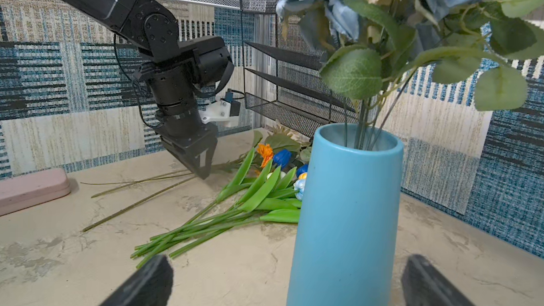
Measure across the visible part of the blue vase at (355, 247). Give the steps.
Real span ≈ 8.1 cm
Edge pixels: (296, 240), (394, 252)
Span in pixels = √((394 - 296)² + (252 - 240)²) = 99 px
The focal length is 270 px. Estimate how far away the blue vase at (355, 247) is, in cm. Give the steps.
Distance from the camera = focal length × real span / span in pixels = 270 × 8.1 / 99 = 22.1 cm
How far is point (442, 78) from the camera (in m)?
0.22
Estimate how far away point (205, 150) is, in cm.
46.4
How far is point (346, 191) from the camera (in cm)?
19.8
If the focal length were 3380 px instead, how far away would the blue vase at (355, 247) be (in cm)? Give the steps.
Distance from the camera = focal length × real span / span in pixels = 3380 × 8.1 / 99 = 276.5 cm
